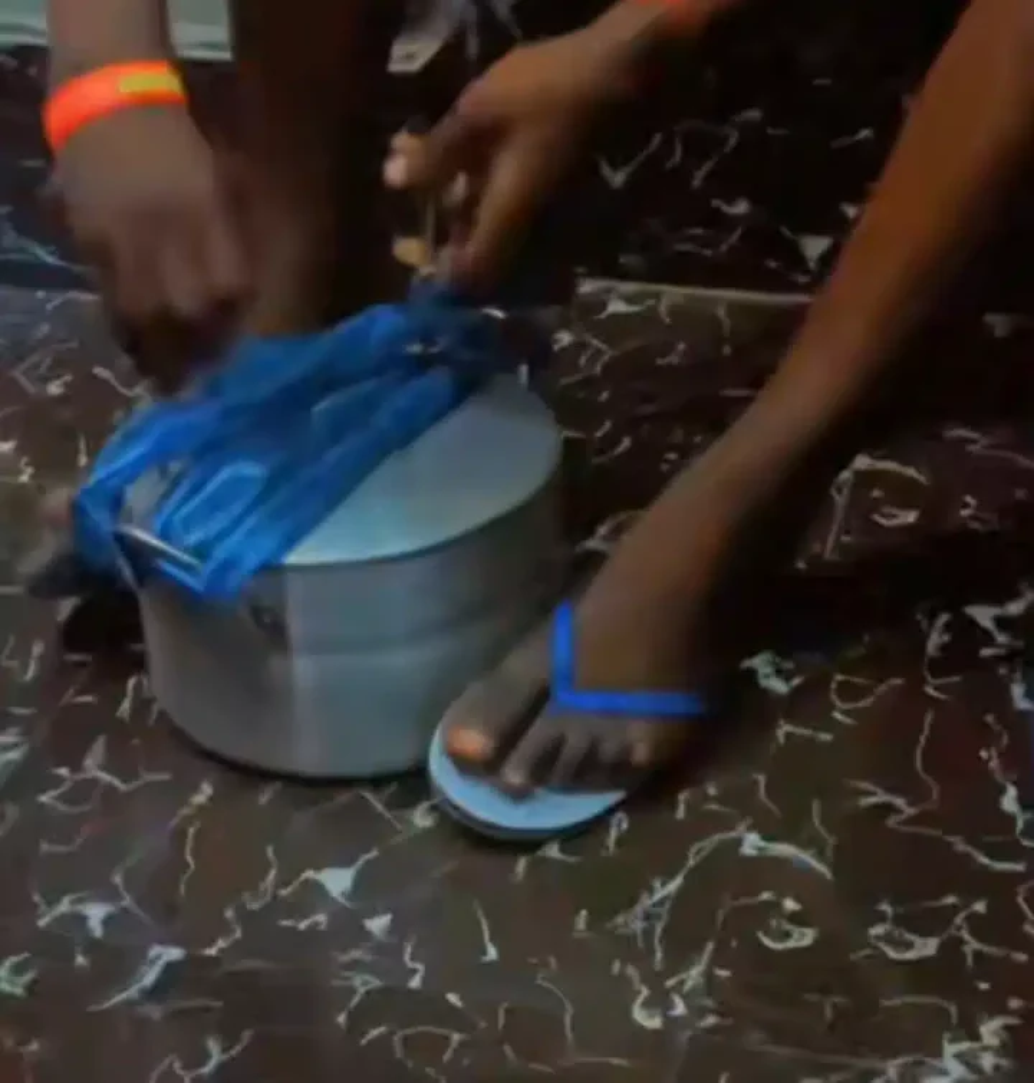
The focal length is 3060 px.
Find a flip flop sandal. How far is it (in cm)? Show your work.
Location: (550, 803)
Edge pixels: (467, 826), (694, 694)
Apparent span = sqrt((694 - 467)^2 + (826 - 694)^2) = 263 px
Actual span ≈ 13.3 cm
Depth = focal length * actual span / apparent span = 3060 * 13.3 / 263 = 154.7 cm
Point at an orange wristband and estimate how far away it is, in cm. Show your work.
Location: (108, 96)
Edge pixels: (43, 119), (177, 73)
Apparent span = sqrt((177 - 43)^2 + (119 - 73)^2) = 142 px
Actual span ≈ 6.7 cm
Depth = focal length * actual span / apparent span = 3060 * 6.7 / 142 = 144.4 cm
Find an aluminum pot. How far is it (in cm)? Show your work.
Location: (374, 605)
Edge pixels: (198, 743), (560, 453)
Apparent span = sqrt((560 - 198)^2 + (743 - 453)^2) = 464 px
Actual span ≈ 23.5 cm
Depth = focal length * actual span / apparent span = 3060 * 23.5 / 464 = 155.0 cm
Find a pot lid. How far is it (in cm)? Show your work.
Location: (444, 483)
Edge pixels: (286, 566), (550, 417)
Apparent span = sqrt((550 - 286)^2 + (566 - 417)^2) = 303 px
Actual span ≈ 15.4 cm
Depth = focal length * actual span / apparent span = 3060 * 15.4 / 303 = 155.5 cm
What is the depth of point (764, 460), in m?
1.533
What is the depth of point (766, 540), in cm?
156.7
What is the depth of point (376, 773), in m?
1.588
